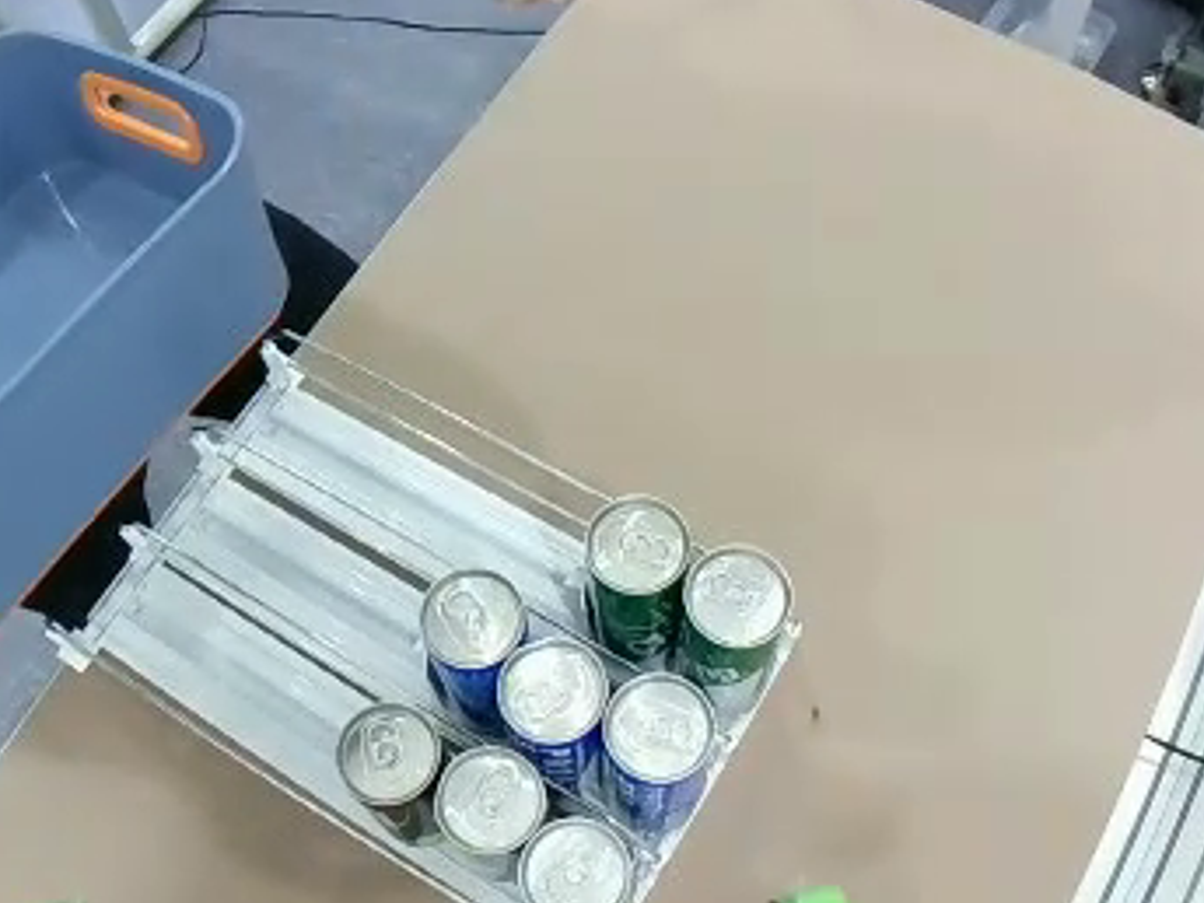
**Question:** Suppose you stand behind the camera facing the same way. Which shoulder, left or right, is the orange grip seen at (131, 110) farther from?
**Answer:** Right.

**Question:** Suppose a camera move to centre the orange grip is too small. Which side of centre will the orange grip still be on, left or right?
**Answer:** Left.

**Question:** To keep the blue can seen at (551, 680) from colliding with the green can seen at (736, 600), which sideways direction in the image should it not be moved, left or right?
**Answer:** Right.

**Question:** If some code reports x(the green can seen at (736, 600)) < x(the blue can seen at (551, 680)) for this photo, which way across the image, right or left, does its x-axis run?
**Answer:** Left.

